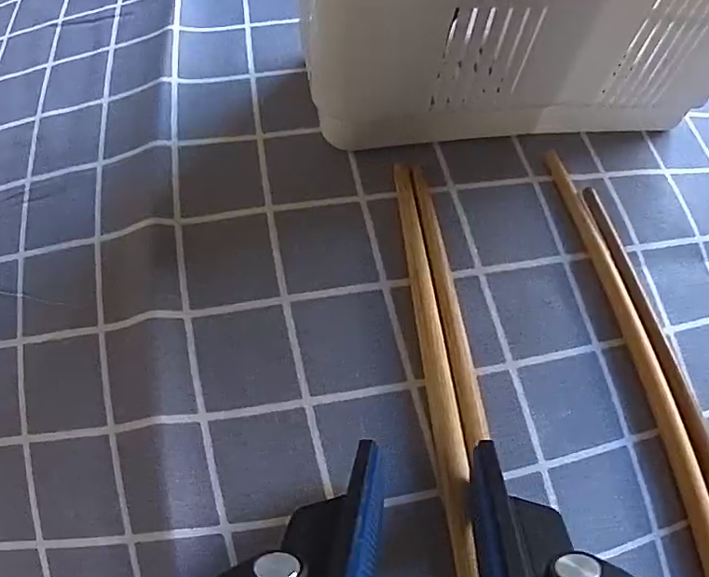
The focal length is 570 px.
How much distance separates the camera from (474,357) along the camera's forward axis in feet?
0.473

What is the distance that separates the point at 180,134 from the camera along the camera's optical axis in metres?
0.170

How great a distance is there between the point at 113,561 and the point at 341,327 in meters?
0.083

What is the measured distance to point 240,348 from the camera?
0.469 feet

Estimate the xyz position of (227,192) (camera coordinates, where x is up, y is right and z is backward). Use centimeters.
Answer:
(2.8, -3.7, -16.1)

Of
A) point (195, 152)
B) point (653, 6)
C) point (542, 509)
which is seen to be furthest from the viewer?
point (195, 152)

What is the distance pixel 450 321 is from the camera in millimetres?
146

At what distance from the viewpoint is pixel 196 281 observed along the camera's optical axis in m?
0.150

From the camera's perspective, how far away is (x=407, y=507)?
0.420 feet

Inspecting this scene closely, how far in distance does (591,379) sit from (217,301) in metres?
0.101

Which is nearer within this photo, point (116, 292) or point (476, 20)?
point (476, 20)

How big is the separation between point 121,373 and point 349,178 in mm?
83

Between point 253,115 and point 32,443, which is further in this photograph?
point 253,115

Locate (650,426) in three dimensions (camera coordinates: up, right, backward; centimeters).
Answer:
(-3.7, 8.0, -13.8)

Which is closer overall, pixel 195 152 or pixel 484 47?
pixel 484 47

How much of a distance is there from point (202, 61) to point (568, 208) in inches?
5.16

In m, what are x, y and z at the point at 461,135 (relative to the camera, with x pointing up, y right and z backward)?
(0.047, 0.032, -0.168)

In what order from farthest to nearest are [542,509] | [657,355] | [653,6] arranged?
[657,355] > [653,6] > [542,509]

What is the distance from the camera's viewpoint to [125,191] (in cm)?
16.1

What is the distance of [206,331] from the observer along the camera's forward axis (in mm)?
144

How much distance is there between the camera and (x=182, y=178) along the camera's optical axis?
0.163 m

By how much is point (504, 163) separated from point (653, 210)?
0.171 ft

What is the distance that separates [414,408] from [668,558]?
3.17 inches
